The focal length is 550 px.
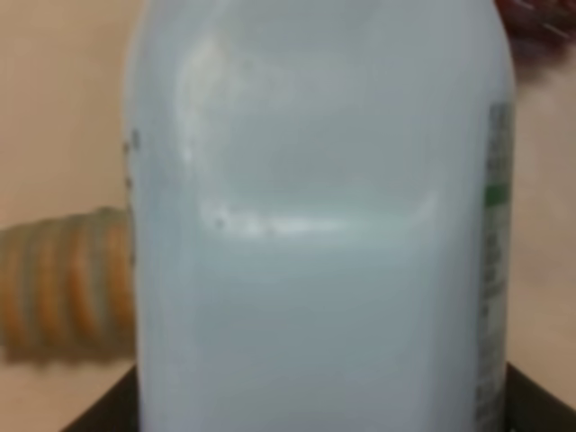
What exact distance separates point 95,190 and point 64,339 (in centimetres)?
7.8

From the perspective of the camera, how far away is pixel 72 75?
0.306 metres

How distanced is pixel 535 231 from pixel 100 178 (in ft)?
0.733

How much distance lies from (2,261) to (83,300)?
0.040 m

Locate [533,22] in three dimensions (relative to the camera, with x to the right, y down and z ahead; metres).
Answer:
(0.123, -0.098, 0.279)

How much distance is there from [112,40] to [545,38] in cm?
23.4

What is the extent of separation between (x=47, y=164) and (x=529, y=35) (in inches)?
10.25

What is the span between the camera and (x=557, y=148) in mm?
283

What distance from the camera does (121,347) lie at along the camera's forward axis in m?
0.269

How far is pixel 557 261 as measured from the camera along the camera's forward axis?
0.883 feet

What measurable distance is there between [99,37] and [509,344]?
0.270 metres

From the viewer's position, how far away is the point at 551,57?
295 millimetres

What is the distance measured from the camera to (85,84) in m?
0.304

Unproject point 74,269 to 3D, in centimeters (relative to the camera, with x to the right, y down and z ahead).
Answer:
(-9.5, 2.3, 24.3)

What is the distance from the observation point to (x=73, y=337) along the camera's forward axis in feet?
0.838

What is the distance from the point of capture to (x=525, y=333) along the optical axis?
0.261 metres

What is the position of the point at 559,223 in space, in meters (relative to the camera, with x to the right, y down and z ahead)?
(0.133, 0.003, 0.274)

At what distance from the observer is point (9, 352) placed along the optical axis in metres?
0.272
